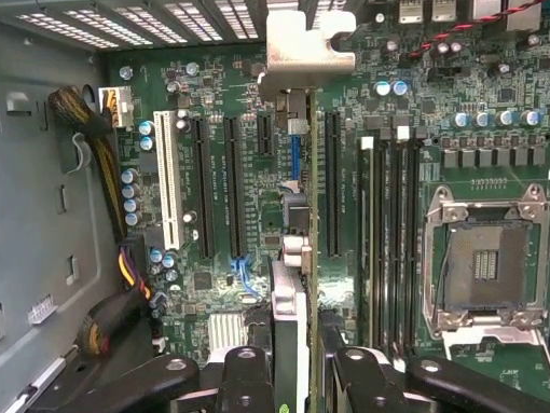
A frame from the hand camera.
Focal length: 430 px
Report the point-to-point distance between the green motherboard @ 459,113 and the bare CPU socket @ 485,265. Answer in cm. Leave out the unit.
9.8
Please give distance of the surface at 218,210 from the surface at 354,354. Answer in cm. Leave out the unit.
17.3
Is it the case that the surface at 218,210 lies farther from the camera than the surface at 88,131?
yes
Which is at less depth: the surface at 482,5 or the surface at 493,118?
surface at 482,5
If you stretched a string from the surface at 114,28 straight to the surface at 88,131, how long would it be? Answer in cm. Leave out the unit.
5.0
Let me know the depth of the surface at 49,361. Answer in cm. Leave out the unit.
20.1
Estimate the camera's range to the bare CPU socket @ 485,265. Answer in cm. Leave out the unit.
27.2
